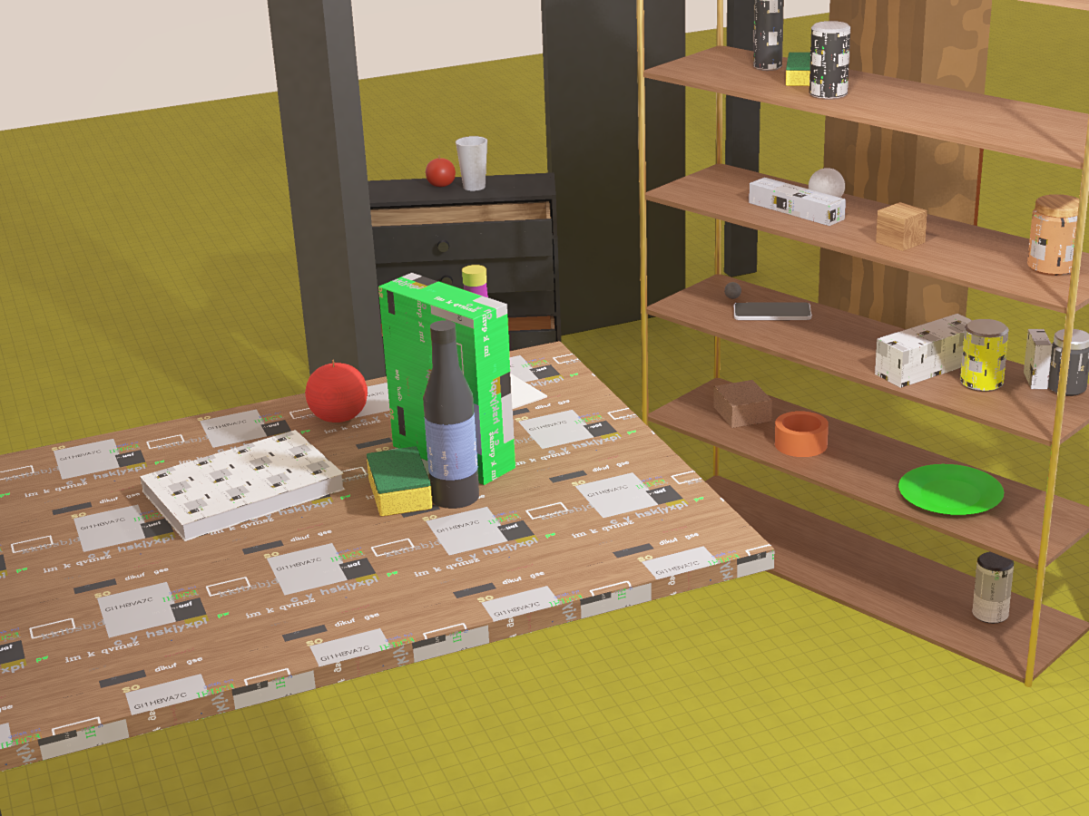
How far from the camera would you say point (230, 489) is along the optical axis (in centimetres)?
202.9

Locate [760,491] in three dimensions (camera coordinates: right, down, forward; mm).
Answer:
(467, 182, 3573)

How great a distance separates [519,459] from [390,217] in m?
1.864

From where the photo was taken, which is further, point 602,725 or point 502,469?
point 602,725

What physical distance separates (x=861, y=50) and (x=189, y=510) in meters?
2.475

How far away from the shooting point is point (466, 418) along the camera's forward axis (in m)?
1.966

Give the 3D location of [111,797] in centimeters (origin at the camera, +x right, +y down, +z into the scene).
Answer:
(-72.2, 65.0, 274.8)

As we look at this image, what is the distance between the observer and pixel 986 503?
117.44 inches

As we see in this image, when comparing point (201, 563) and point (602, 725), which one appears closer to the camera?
point (201, 563)

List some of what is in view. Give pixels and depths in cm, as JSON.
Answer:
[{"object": "sponge", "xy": [398, 480], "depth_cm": 200.1}, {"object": "book", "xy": [240, 484], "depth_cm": 203.8}]

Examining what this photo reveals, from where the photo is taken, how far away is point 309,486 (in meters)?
2.036

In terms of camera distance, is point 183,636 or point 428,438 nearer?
point 183,636

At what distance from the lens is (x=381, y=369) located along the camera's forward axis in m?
3.445

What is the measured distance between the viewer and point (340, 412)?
2.195m

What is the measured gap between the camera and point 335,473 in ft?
6.737

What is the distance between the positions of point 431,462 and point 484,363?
0.448 feet

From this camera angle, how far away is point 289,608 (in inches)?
71.96

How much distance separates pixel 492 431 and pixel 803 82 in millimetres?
1188
